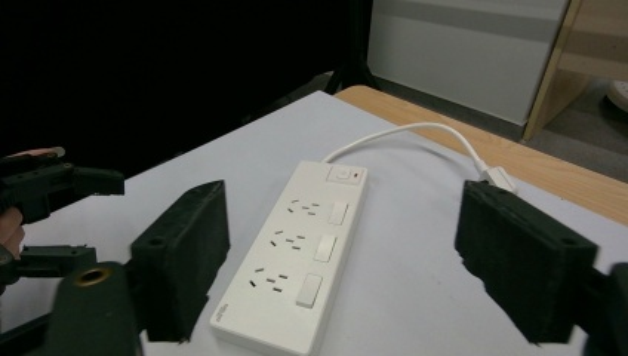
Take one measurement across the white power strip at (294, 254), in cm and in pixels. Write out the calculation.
True span: about 8.6 cm
Edge pixels: (255, 241), (341, 270)
Span in pixels = sqrt((341 - 255)^2 + (270 - 241)^2) = 91 px
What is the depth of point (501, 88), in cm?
132.0
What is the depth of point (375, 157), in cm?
42.4
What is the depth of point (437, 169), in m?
0.39
